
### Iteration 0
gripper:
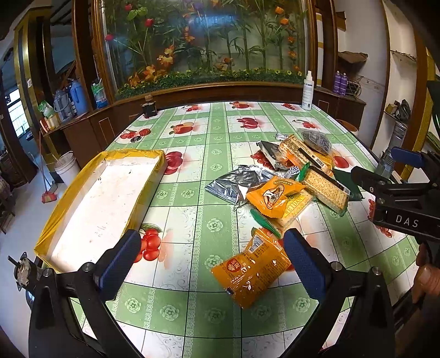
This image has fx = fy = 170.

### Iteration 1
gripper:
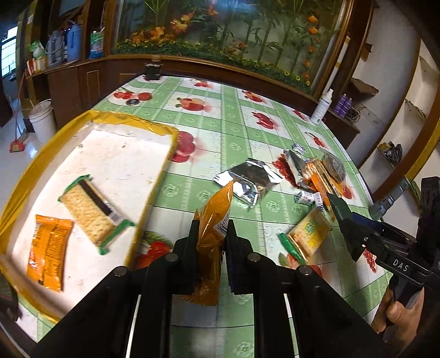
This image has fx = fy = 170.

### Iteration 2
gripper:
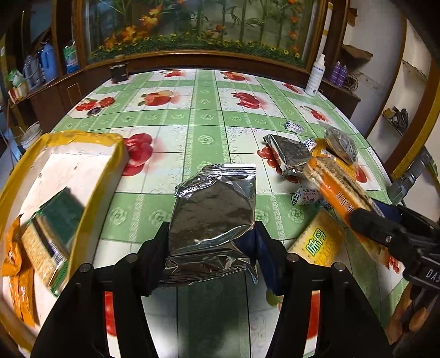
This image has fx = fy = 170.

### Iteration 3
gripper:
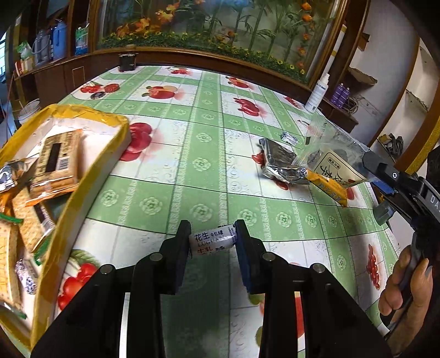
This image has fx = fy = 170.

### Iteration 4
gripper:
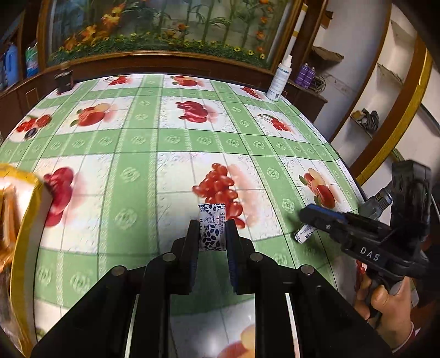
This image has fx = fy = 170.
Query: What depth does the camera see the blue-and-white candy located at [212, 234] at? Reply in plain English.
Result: Around 4.7 inches.
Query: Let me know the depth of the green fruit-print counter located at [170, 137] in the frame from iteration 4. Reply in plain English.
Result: Maybe 9.7 inches.
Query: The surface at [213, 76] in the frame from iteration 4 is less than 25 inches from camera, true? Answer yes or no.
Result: No.
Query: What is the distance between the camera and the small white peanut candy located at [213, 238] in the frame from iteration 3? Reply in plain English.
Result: Its depth is about 4.2 inches.
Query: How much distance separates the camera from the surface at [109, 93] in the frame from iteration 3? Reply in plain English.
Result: Around 11.8 inches.
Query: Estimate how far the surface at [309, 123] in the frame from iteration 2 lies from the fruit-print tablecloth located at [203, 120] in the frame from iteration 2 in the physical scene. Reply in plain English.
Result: They're about 9.8 inches apart.
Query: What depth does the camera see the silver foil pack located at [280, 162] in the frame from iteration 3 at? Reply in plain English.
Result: It's 8.5 inches away.
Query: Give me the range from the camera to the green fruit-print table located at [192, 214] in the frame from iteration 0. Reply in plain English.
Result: I'd say 10.1 inches.
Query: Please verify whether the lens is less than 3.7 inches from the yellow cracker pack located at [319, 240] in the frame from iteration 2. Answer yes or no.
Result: No.
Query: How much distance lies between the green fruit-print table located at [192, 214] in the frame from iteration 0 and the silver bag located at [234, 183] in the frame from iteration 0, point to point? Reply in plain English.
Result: It's about 3.2 inches.
